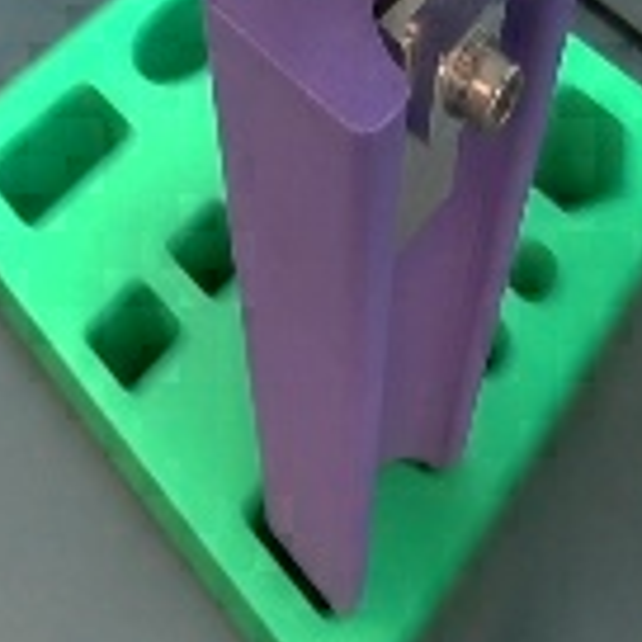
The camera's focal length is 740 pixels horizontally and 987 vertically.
(1) Determine the additional camera distance of pixel (554, 238) over pixel (427, 611). Report lengths in centimeters.
Solution: Around 4.8 cm, I think.
(2) If I'm looking through this camera, how far away is pixel (346, 356), in centimeters?
Solution: Roughly 14.1 cm from the viewpoint.
(3) Could you estimate how far pixel (63, 606) is from the camera, in centimeters?
Solution: Somewhere near 26.9 cm.
(4) Where along the depth axis is pixel (115, 474), counting from the camera, in centimeters?
Solution: 29.0 cm or so.
(5) i need the depth for pixel (464, 309)
Report lengths in centimeters.
Solution: Roughly 19.3 cm.
(6) What's the z-distance of pixel (77, 573) from the camera, in centimeters?
Solution: About 27.4 cm from the camera.
